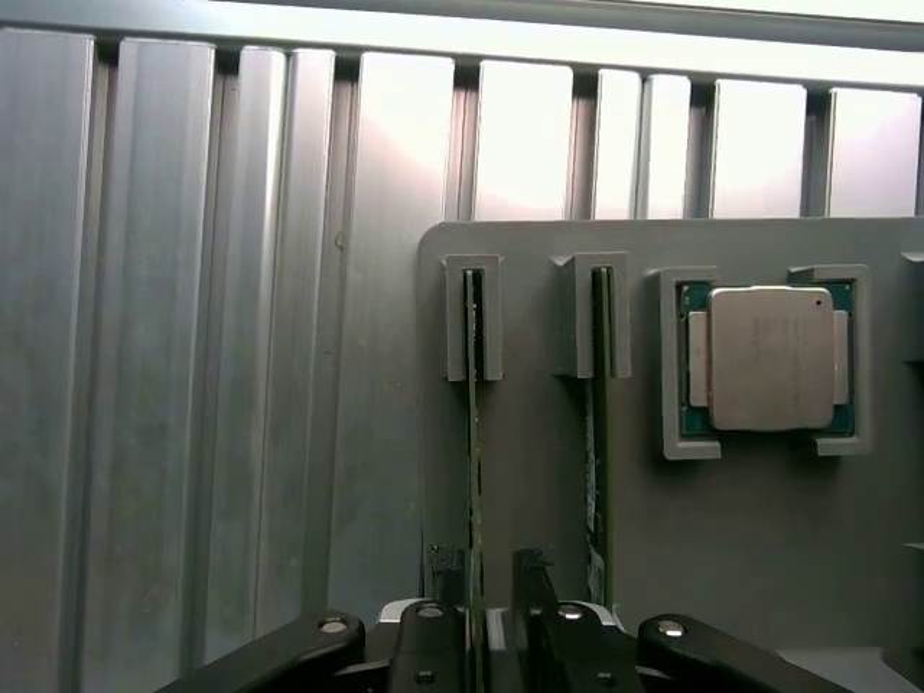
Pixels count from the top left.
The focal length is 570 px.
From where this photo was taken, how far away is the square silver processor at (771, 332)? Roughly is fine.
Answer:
Roughly 7 inches
